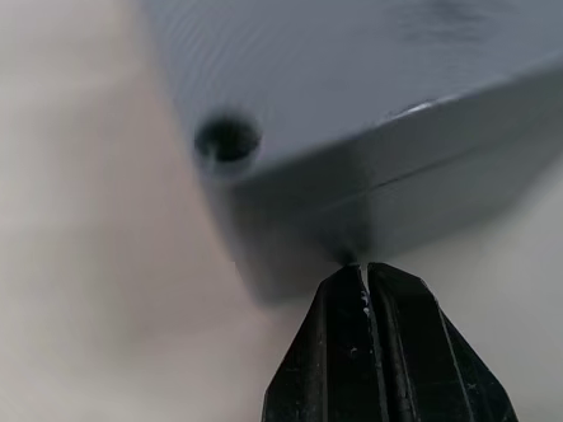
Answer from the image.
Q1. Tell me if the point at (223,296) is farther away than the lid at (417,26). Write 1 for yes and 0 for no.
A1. 1

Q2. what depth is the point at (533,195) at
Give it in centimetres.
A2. 10.7 cm

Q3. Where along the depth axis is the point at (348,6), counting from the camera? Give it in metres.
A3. 0.063 m

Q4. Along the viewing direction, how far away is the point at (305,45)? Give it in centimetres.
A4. 6.1 cm

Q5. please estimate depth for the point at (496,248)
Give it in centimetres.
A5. 10.3 cm

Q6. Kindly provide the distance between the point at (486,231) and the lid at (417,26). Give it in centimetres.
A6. 5.9 cm

